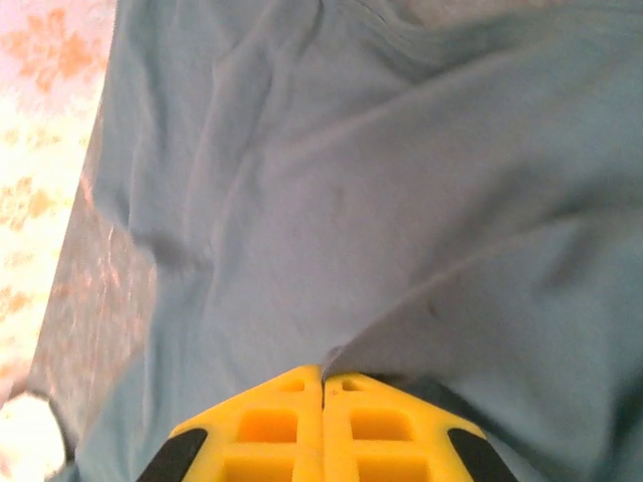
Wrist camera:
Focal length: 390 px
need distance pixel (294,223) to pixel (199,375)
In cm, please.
15.5
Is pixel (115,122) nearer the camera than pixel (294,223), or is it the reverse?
pixel (294,223)
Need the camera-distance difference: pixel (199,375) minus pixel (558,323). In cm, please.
15.7
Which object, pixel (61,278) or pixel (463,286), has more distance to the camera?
pixel (61,278)
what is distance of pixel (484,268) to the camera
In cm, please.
14.4
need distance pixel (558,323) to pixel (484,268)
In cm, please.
3.1
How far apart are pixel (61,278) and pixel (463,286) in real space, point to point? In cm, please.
41.0
